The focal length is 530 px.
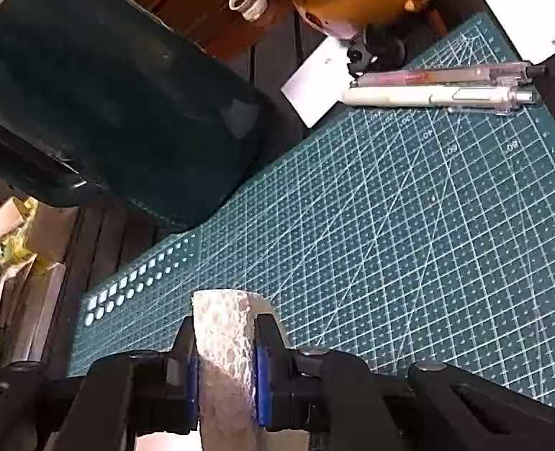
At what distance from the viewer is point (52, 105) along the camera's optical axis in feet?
1.13

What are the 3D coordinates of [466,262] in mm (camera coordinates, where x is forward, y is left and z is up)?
(232, -85, -17)

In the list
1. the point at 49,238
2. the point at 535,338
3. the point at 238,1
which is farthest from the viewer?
the point at 238,1

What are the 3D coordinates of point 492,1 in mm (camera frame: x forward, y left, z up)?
(289, -134, 134)

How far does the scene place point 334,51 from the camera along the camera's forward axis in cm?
39.4

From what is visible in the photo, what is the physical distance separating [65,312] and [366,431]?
1.781 ft

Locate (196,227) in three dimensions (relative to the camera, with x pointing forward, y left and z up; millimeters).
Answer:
(422, 64, -2)

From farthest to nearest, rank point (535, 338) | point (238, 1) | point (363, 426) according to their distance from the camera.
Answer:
point (238, 1) > point (535, 338) > point (363, 426)

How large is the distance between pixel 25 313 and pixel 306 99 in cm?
39.8

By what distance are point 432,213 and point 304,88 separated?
0.18 m

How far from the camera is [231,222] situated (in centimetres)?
38.8

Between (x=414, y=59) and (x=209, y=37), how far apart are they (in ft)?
6.14

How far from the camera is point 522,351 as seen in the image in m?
0.19

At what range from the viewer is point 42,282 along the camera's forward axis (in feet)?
1.92

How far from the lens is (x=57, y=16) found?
1.040 ft

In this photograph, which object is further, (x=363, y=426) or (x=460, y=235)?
(x=460, y=235)

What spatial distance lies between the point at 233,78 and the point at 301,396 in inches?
13.98

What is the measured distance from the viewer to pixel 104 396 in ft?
0.25

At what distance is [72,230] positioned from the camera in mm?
649

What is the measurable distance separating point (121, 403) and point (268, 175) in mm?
313

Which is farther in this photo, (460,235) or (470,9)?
(470,9)

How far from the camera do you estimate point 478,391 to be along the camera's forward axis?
8.0cm
